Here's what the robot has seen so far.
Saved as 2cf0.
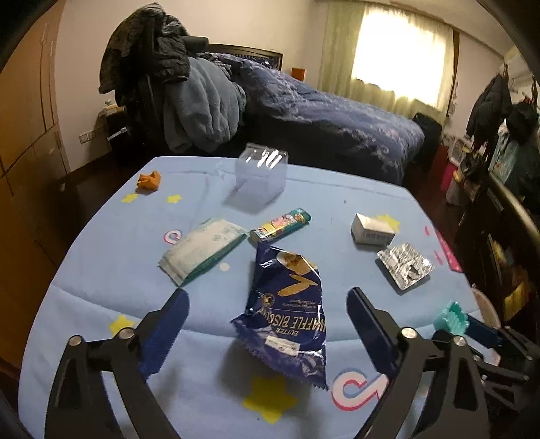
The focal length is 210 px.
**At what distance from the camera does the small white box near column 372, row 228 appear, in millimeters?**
Depth: 229 millimetres.

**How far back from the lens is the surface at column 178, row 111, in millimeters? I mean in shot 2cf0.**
The depth is 522 millimetres.

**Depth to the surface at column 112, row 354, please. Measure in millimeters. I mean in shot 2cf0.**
That's 50 millimetres.

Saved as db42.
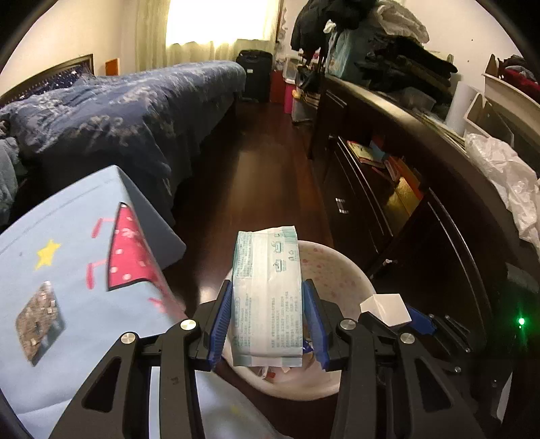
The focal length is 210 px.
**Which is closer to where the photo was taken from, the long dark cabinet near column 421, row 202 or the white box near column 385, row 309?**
The closer one is the white box.

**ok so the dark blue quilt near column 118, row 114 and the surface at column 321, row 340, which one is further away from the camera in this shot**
My answer is the dark blue quilt near column 118, row 114.

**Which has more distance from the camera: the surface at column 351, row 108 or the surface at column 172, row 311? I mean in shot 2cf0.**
The surface at column 351, row 108 is deeper.

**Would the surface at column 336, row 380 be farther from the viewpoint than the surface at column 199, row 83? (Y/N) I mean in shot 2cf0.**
N

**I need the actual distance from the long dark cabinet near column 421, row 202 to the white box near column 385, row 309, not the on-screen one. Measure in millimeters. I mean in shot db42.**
About 304 millimetres apart.

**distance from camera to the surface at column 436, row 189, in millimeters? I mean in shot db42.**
290 millimetres, roughly.

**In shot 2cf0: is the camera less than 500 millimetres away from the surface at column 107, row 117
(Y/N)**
N

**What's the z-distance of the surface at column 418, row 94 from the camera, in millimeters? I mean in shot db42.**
400 millimetres, roughly.

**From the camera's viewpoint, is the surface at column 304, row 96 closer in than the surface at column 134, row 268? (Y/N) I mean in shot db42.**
N

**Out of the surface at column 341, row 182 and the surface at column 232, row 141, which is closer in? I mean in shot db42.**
The surface at column 341, row 182 is nearer.

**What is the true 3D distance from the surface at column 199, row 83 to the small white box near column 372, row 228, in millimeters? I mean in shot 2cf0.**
Straight line: 651 millimetres.

